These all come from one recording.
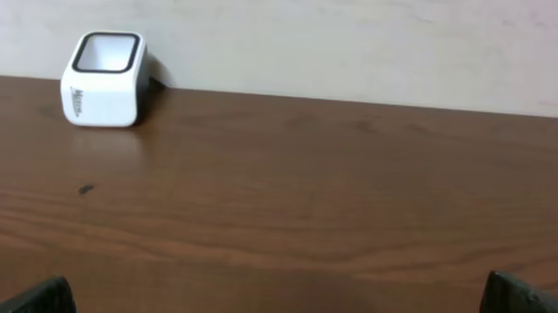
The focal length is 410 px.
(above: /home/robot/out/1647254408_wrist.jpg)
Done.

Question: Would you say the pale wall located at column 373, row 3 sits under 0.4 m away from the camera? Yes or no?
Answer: No

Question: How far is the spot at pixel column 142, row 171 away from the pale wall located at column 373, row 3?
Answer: Approx. 0.37 m

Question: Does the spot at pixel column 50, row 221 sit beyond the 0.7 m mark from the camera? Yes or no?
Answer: No

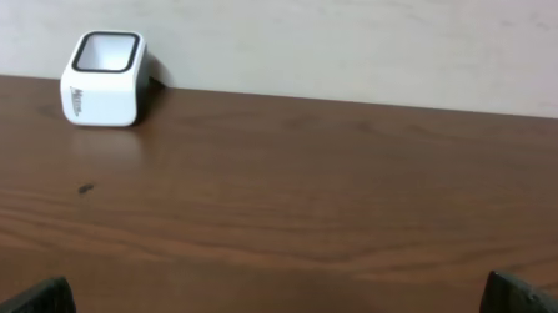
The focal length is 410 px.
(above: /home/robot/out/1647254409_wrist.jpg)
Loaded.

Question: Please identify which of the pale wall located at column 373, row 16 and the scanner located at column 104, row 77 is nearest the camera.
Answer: The scanner

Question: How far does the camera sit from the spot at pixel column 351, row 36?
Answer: Approx. 0.56 m

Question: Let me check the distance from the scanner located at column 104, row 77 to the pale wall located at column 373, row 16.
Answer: Approx. 0.35 m

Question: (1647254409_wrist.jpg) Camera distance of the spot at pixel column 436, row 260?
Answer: Approx. 0.34 m

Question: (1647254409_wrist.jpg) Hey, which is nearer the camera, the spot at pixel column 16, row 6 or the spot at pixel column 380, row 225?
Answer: The spot at pixel column 380, row 225

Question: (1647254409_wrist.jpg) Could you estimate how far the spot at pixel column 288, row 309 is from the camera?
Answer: Approx. 0.28 m

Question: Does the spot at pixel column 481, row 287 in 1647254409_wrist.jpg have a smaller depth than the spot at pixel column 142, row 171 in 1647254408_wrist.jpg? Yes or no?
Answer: Yes

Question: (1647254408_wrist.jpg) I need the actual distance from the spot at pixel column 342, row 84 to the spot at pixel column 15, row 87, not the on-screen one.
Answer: Approx. 0.48 m

